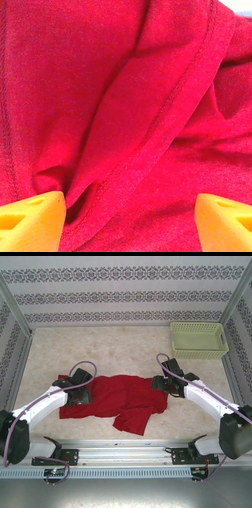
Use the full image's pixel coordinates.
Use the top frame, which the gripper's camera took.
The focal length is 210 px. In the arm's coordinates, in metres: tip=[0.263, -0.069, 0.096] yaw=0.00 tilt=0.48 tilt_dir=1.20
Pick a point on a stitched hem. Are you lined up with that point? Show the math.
Stitched hem: at (172, 98)
Spot straight below the gripper: (115, 174)
Gap right in the picture ≈ 0.041 m
Gap up in the picture ≈ 0.055 m
Picture right, in the arm's axes = (cos(yaw), sin(yaw)) = (cos(0.00), sin(0.00)) = (1.000, 0.000)
Picture up, in the arm's axes = (-sin(yaw), cos(yaw)) = (0.000, 1.000)
Move = gap right × picture right + gap up × picture up = 0.041 × (1.000, 0.000) + 0.055 × (0.000, 1.000) = (0.041, 0.055) m
Target = tip + move = (0.263, -0.069) + (0.041, 0.055) = (0.304, -0.014) m
Length of the move = √(0.041² + 0.055²) = 0.069 m
Lined up (within 0.02 m)? 0.069 ≥ 0.02, so no
